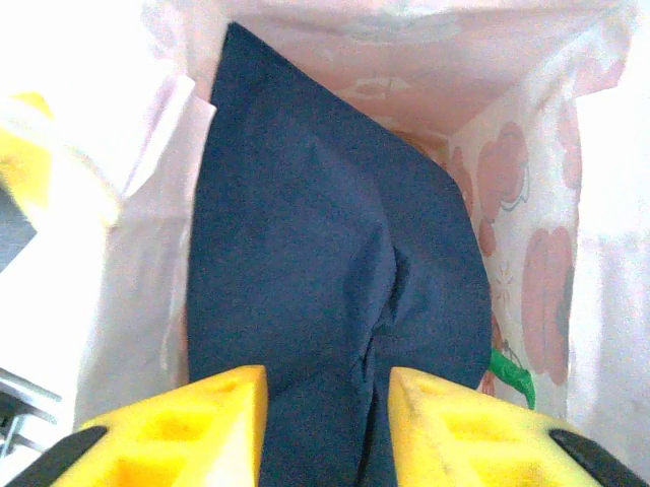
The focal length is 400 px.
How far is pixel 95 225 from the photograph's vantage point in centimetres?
7.8

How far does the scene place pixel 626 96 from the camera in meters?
0.097

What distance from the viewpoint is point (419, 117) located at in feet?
0.743

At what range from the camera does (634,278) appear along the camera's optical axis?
9.8 cm

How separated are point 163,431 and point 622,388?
109 mm

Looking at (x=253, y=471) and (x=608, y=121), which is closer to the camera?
(x=253, y=471)

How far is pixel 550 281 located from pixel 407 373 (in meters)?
0.084

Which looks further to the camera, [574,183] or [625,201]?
[574,183]

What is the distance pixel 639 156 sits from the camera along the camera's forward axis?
0.095 m

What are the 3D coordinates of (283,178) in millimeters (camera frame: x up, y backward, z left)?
(24, -145, 14)

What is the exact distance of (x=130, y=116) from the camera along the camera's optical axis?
3.37 inches

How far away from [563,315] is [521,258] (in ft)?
0.122

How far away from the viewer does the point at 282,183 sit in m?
0.145

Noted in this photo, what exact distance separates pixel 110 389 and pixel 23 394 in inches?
14.27

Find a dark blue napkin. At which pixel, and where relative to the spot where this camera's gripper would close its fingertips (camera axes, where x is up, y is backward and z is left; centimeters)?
(325, 254), offset (3.0, -4.9, 0.0)

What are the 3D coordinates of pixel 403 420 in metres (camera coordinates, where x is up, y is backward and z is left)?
(-0.034, -0.077, -0.016)

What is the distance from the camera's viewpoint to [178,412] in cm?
7.1

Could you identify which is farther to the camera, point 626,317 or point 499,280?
point 499,280
